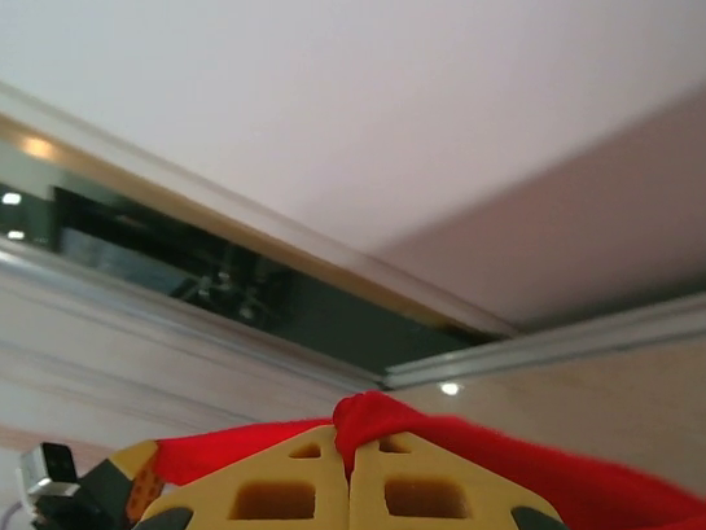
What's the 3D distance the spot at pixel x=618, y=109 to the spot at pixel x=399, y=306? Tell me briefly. Approximately 19.7 inches.
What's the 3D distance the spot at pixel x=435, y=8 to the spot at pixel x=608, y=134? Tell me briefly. Approximately 7.5 inches.
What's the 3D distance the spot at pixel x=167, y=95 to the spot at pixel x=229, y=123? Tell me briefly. Approximately 2.6 inches.
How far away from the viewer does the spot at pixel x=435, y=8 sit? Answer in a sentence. It's roughly 14.5 inches from the lens.
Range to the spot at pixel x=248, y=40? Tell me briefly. About 16.8 inches.
